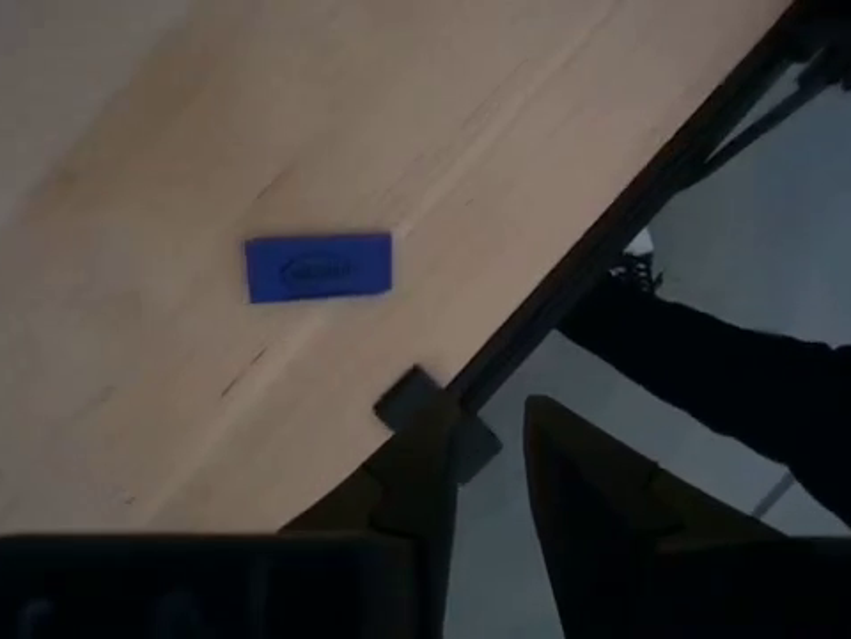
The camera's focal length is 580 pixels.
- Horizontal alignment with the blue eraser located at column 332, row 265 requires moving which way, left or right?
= left
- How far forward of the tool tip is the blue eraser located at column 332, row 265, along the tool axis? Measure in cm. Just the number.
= 9.5
